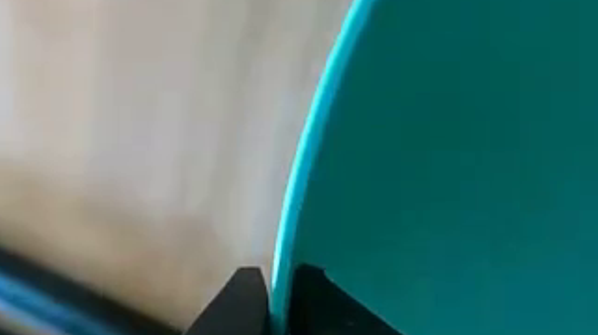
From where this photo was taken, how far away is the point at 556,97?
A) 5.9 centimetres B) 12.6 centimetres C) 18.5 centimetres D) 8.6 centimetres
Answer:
B
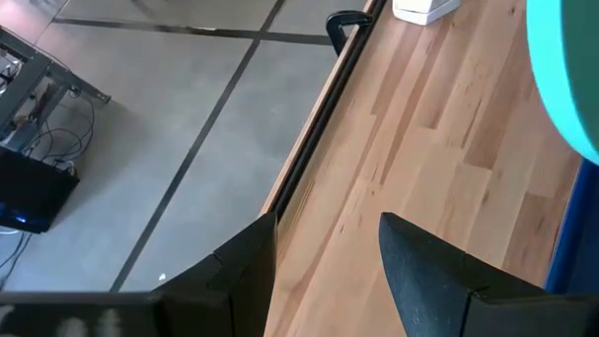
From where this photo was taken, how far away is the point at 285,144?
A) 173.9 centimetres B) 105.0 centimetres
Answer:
A
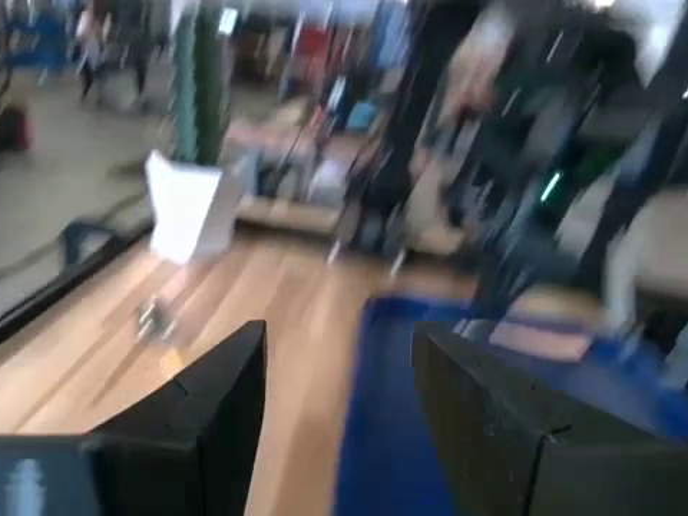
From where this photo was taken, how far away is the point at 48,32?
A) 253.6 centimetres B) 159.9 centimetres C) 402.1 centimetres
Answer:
C
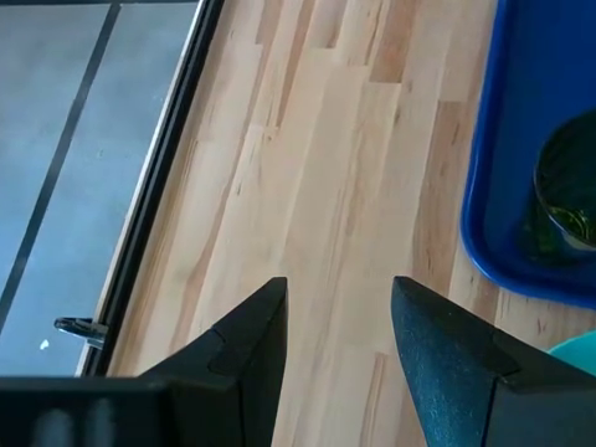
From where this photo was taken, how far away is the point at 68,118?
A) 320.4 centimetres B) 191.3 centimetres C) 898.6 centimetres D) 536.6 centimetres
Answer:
B
